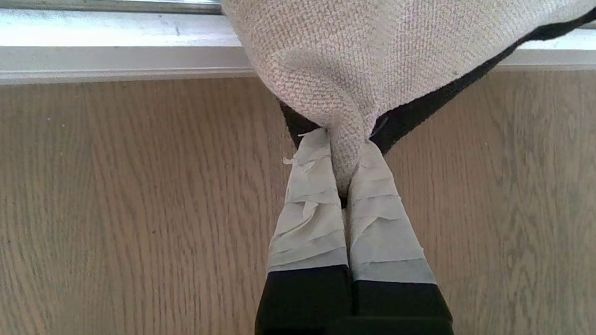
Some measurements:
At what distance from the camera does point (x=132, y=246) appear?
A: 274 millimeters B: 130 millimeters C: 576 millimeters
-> A
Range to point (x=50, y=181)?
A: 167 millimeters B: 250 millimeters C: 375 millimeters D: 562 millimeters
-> B
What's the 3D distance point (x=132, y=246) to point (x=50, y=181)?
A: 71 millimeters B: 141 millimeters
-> A
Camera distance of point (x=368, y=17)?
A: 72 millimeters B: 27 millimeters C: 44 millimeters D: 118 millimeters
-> D
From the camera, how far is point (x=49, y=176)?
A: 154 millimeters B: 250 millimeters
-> B
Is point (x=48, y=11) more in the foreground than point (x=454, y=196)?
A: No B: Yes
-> B
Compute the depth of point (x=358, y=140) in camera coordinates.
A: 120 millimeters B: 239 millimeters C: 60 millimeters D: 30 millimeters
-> A
